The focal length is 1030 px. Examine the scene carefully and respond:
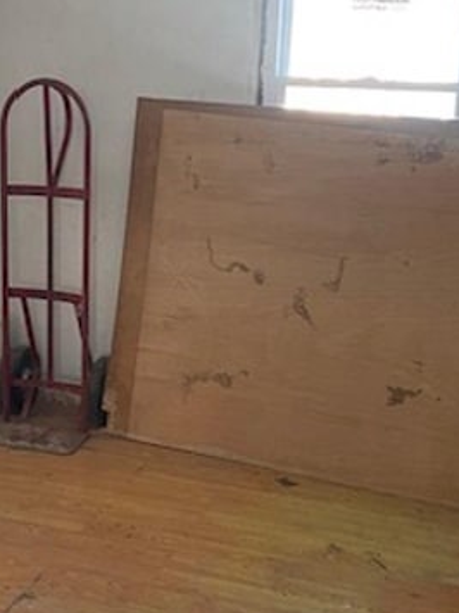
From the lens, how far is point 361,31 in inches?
142

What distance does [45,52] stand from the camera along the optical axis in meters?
3.88

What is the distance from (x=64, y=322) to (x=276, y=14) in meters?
1.47

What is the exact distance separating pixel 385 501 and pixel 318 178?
1.10 metres

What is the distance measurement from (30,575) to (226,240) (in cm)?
139

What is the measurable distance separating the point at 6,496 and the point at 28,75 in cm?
162

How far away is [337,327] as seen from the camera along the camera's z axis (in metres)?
3.63

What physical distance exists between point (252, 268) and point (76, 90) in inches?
38.5

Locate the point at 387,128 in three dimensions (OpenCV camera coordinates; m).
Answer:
(0.53, -0.61, 3.54)

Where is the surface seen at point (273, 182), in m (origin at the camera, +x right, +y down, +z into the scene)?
(0.15, -0.44, 3.66)

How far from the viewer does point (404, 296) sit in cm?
357

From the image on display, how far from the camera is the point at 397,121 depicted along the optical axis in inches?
139

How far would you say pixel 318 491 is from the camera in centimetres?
360

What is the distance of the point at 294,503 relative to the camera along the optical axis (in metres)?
3.49

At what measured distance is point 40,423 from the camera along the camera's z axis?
157 inches

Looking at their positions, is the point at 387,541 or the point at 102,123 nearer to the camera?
the point at 387,541

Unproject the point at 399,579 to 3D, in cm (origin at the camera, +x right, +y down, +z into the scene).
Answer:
(47, 77, 308)

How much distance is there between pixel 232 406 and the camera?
3773 mm

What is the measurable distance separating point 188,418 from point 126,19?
1.51 m

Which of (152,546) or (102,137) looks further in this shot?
(102,137)
